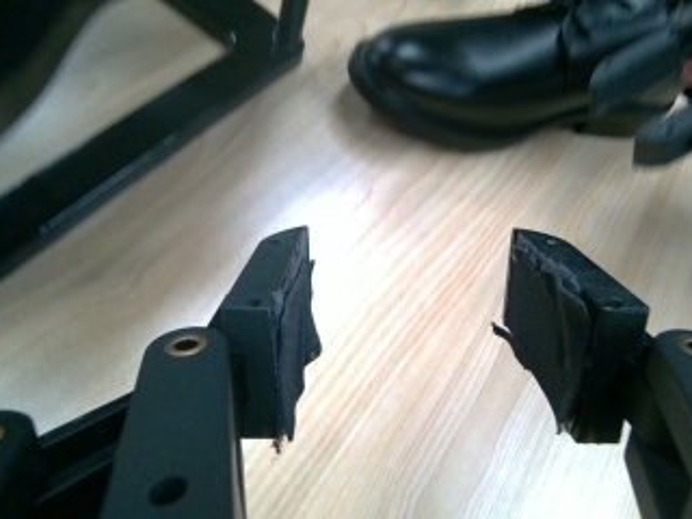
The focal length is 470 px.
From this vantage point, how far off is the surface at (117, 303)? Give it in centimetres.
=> 22.1
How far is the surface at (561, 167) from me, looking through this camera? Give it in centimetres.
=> 34.9
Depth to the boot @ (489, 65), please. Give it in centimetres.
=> 28.8
